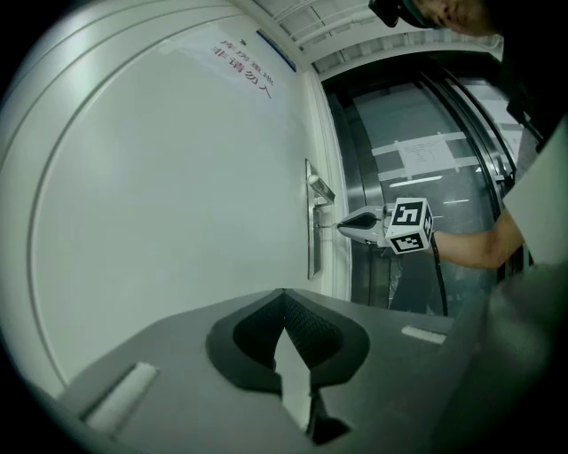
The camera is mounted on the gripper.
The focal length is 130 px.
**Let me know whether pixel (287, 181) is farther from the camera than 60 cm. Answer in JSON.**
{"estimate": false}

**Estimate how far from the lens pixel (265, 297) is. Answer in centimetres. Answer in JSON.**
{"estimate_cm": 9.1}

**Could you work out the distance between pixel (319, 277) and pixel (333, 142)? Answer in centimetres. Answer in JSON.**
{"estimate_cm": 53.5}

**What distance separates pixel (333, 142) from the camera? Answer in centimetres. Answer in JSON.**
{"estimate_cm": 50.3}

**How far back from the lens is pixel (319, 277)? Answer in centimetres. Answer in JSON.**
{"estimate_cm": 35.6}

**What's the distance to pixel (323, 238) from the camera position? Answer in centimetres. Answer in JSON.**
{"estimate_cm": 38.8}

